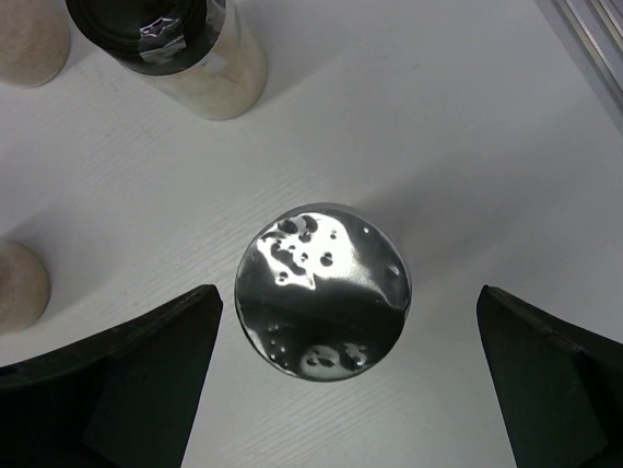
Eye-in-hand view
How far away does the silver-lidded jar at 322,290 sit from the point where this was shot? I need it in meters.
0.134
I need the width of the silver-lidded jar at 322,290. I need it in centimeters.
5.5
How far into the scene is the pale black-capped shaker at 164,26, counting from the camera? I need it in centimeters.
17.5
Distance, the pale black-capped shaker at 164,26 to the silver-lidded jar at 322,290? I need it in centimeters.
13.0
